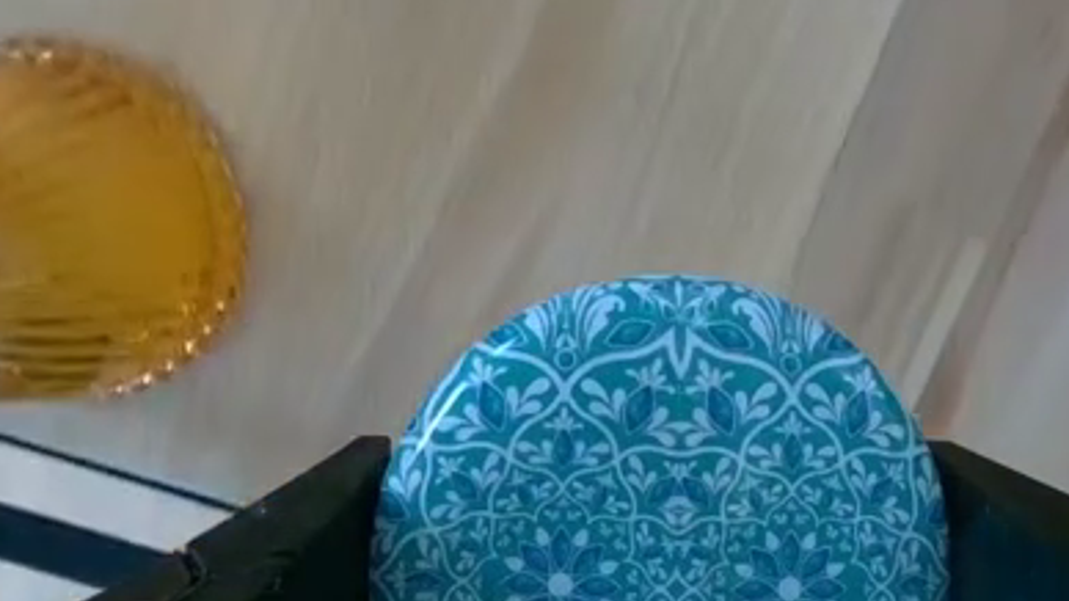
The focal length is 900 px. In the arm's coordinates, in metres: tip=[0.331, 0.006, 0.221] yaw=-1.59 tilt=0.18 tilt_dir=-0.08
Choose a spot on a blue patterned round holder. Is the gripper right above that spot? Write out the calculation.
Blue patterned round holder: pixel (659, 527)
Where the gripper would land: (659, 499)
Gap right in the picture ≈ -0.002 m
Gap up in the picture ≈ 0.005 m (measured in the arm's xy plane; from this camera angle, the point appears below the landing spot)
Picture right, in the arm's axes = (cos(yaw), sin(yaw)) = (cos(-1.59), sin(-1.59)) = (-0.019, -1.000)
Picture up, in the arm's axes = (-sin(yaw), cos(yaw)) = (1.000, -0.019)
Move = gap right × picture right + gap up × picture up = -0.002 × (-0.019, -1.000) + 0.005 × (1.000, -0.019) = (0.005, 0.002) m
Goal = tip + move = (0.331, 0.006) + (0.005, 0.002) = (0.336, 0.008) m
Distance to move = √(0.005² + 0.002²) = 0.005 m
Lined up (within 0.02 m)? 0.005 < 0.02, so yes
